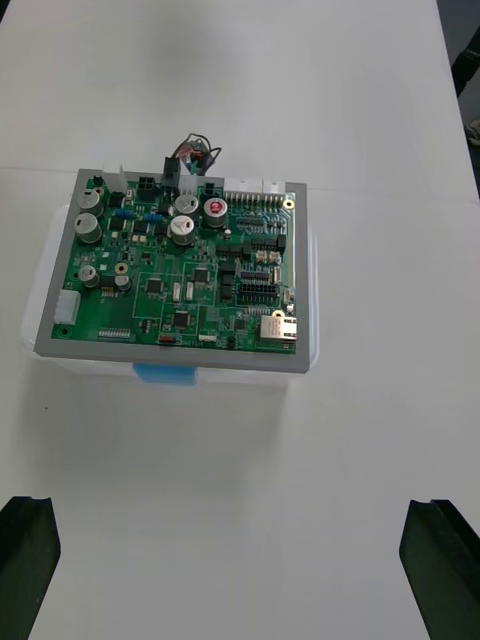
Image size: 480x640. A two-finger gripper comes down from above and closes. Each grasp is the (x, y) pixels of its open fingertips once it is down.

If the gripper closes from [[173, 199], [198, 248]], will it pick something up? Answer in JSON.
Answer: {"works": true}

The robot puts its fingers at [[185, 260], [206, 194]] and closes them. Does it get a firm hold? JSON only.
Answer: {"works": false, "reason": "blocked"}

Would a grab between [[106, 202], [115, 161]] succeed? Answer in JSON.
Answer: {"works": true}

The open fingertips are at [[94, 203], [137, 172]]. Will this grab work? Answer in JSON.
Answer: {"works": false, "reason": "blocked"}

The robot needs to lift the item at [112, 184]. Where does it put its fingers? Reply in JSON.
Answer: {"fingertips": [[100, 183], [133, 184]]}

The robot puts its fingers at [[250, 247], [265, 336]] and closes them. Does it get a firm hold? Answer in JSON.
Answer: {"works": false, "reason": "blocked"}

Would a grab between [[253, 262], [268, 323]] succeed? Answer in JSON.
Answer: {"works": false, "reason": "blocked"}

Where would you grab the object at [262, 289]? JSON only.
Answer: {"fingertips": [[256, 307], [257, 278]]}

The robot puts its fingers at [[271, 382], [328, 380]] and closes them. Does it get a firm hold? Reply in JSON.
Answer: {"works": false, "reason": "misses"}

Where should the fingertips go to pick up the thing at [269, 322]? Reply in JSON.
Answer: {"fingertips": [[275, 359], [276, 307]]}

